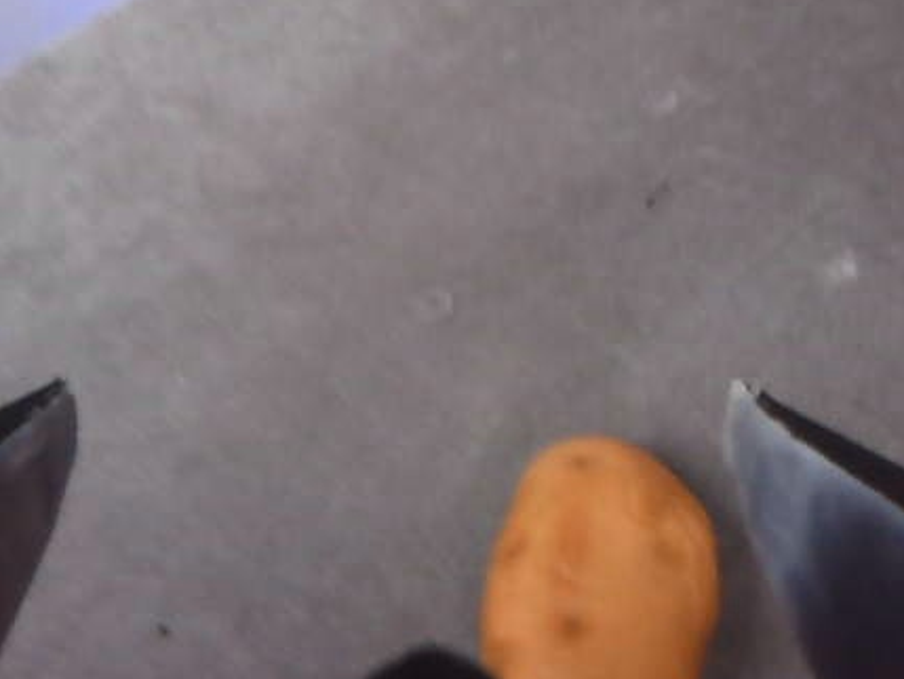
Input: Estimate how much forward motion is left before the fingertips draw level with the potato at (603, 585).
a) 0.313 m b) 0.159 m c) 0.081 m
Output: c)
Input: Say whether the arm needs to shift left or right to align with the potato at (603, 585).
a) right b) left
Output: a)
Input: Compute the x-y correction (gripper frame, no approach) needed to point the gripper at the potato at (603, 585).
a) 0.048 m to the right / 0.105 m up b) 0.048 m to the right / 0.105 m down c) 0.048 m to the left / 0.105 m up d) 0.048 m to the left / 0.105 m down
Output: b)
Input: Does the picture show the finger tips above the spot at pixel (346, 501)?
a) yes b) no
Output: a)
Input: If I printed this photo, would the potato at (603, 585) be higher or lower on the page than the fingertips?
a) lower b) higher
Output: a)
